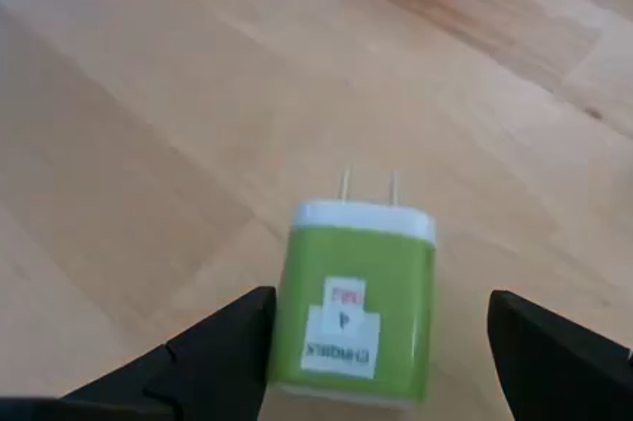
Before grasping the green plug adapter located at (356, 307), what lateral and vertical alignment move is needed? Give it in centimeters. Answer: left 0.6 / up 1.0
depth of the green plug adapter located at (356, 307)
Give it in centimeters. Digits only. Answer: 9.0
